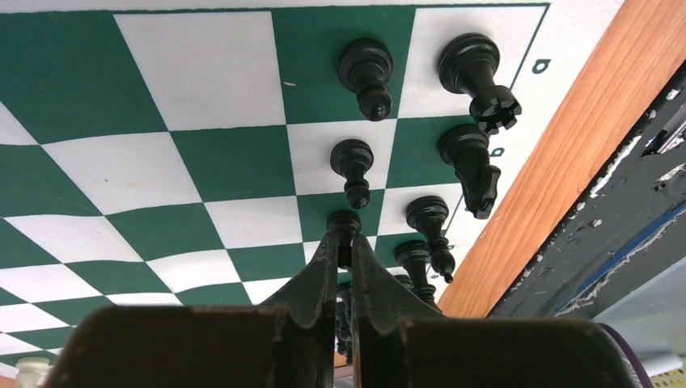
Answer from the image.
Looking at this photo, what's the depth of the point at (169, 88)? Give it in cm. 9.8
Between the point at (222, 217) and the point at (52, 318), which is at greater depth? point at (52, 318)
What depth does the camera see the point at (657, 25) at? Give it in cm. 10.4
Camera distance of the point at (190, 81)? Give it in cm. 9.7
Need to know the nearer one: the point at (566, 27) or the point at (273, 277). point at (566, 27)
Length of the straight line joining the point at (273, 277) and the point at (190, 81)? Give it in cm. 12.7
